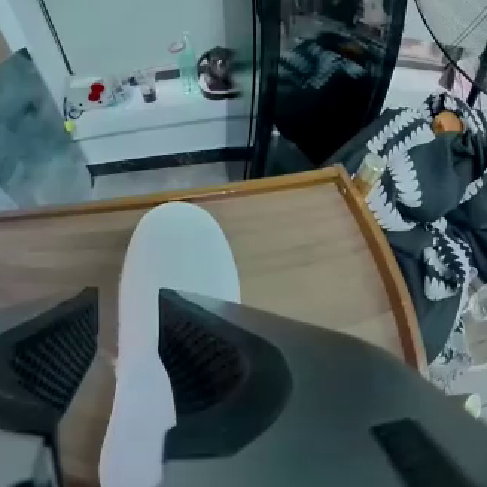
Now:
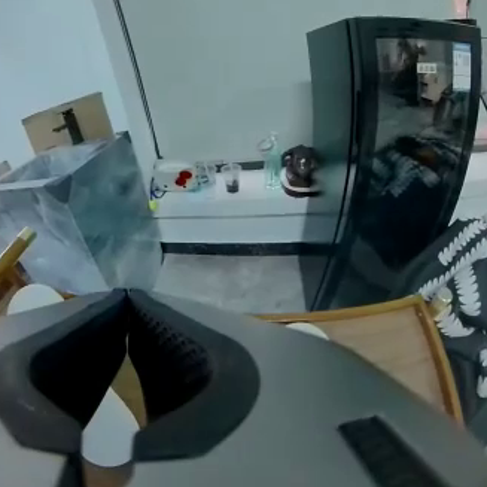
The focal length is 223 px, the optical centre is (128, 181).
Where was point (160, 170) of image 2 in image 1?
[71, 87]
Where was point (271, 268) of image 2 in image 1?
[200, 177]
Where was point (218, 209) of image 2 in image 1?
[138, 121]
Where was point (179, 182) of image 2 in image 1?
[93, 97]
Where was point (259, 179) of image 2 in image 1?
[177, 86]
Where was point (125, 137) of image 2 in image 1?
[23, 54]
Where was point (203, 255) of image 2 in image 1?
[131, 172]
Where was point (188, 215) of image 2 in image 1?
[109, 132]
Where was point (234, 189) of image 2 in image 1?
[151, 98]
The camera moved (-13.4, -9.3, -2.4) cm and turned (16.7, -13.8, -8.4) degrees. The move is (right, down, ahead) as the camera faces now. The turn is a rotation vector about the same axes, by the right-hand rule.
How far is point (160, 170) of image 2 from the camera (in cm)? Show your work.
In image 1: (71, 87)
Lens distortion: too large to triangulate
Depth by eye ≈ 116.0 cm
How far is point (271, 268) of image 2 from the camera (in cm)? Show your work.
In image 1: (200, 177)
Lens distortion: too large to triangulate
Depth by eye ≈ 100.4 cm
